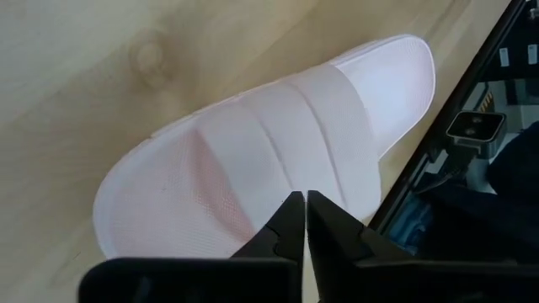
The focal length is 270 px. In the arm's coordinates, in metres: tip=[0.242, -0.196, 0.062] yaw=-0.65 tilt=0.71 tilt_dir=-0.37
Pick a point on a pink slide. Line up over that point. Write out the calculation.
Pink slide: pixel (269, 160)
Spot straight below the gripper: (219, 173)
Gap right in the picture ≈ -0.005 m (measured in the arm's xy plane; from this camera angle, the point appears right of the landing spot)
Gap up in the picture ≈ 0.016 m
Picture right, in the arm's axes = (cos(yaw), sin(yaw)) = (cos(-0.65), sin(-0.65)) = (0.796, -0.605)
Picture up, in the arm's axes = (-sin(yaw), cos(yaw)) = (0.605, 0.796)
Move = gap right · picture right + gap up · picture up = -0.005 · (0.796, -0.605) + 0.016 · (0.605, 0.796) = (0.006, 0.016) m
Goal = tip + move = (0.242, -0.196) + (0.006, 0.016) = (0.248, -0.180) m
Length of the move = √(0.006² + 0.016²) = 0.017 m
Lined up already (within 0.02 m)? 0.017 < 0.02, so yes
